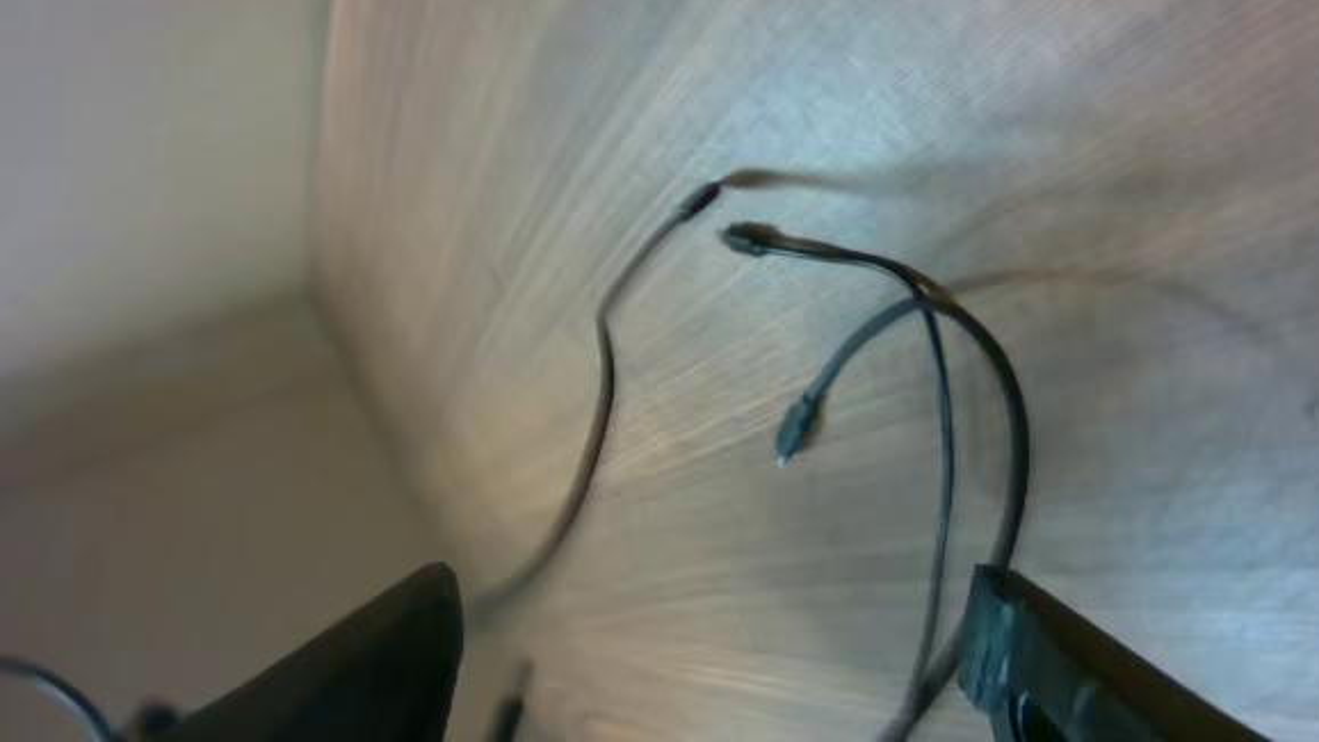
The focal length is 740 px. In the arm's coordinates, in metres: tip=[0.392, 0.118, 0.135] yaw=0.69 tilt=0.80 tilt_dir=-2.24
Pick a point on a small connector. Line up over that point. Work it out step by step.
Small connector: pixel (804, 414)
Going straight down, the gripper lands at: (1147, 244)
Error right in the image ≈ -0.102 m
Error up in the image ≈ -0.114 m
Image right, in the arm's axes = (cos(yaw), sin(yaw)) = (cos(0.69), sin(0.69)) = (0.771, 0.637)
Image up, in the arm's axes = (-sin(yaw), cos(yaw)) = (-0.637, 0.771)
Move = error right * image right + error up * image up = -0.102 * (0.771, 0.637) + (-0.114) * (-0.637, 0.771) = (-0.006, -0.153) m
New position = tip + move = (0.392, 0.118) + (-0.006, -0.153) = (0.386, -0.035) m
Length of the move = sqrt((-0.006)^2 + (-0.153)^2) = 0.153 m
Lined up to begin with (within 0.02 m)? 0.153 >= 0.02, so no
